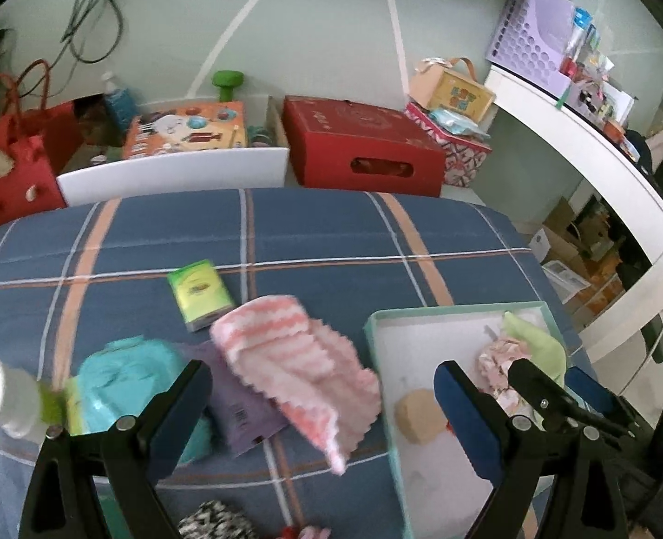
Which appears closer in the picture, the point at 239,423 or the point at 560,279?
the point at 239,423

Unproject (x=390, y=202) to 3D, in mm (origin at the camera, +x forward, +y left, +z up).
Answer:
(452, -97, 110)

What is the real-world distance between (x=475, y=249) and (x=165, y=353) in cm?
44.0

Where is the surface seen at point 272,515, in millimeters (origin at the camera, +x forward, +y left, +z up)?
(156, 44, -190)

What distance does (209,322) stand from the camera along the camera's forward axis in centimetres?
24.4

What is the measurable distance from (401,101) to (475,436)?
839mm

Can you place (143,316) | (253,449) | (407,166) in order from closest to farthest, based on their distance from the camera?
(253,449) → (143,316) → (407,166)

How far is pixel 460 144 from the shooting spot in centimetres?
62.3

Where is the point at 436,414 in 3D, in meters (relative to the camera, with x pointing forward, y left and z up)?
(0.223, -0.097, -0.130)

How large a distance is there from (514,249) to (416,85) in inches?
19.87

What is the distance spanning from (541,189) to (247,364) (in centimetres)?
158.9

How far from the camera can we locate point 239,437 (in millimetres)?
162

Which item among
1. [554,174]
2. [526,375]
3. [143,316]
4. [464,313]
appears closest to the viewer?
[526,375]

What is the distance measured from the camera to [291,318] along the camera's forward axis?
24.8 cm

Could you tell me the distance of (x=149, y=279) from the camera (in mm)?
262

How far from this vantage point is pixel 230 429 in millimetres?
162

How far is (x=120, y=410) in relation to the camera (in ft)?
0.38

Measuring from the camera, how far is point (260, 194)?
1.293 feet

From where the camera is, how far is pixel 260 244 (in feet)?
1.08

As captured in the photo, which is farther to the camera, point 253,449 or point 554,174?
point 554,174

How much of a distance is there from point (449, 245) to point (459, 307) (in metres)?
0.15

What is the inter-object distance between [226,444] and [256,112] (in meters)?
0.68

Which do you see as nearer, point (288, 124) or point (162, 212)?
point (162, 212)
